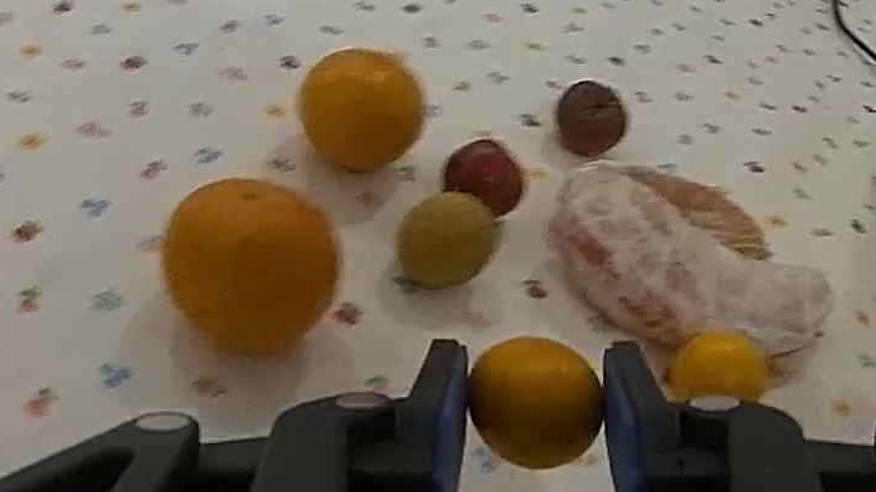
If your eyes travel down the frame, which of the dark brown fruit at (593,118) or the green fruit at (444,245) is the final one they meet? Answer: the green fruit
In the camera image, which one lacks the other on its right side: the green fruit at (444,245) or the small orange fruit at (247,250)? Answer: the green fruit
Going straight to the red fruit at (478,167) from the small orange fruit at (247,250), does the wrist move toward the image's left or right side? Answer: right
